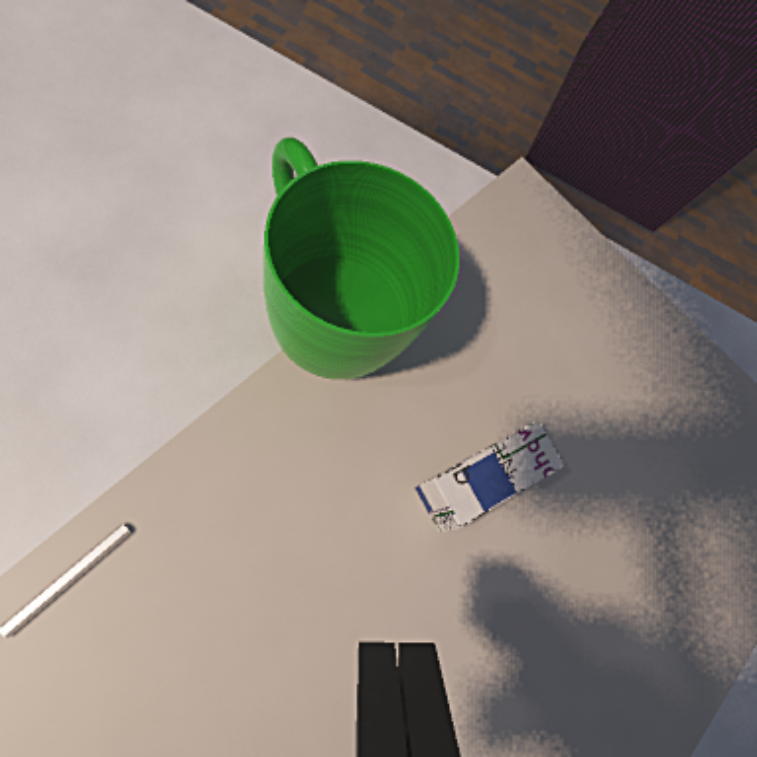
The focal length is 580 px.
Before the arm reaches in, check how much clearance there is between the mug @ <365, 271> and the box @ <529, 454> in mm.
53mm
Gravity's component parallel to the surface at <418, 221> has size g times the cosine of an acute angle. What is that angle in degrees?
1°
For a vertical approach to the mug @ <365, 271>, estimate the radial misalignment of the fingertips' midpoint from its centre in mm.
141mm
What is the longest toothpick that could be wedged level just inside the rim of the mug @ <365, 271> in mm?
72mm
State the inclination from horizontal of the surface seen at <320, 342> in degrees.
89°
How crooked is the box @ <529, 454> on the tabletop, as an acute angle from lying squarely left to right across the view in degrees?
29°
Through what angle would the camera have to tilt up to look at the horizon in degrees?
68°
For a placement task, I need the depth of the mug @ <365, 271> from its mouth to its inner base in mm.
66mm
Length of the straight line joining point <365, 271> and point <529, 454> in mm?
119mm
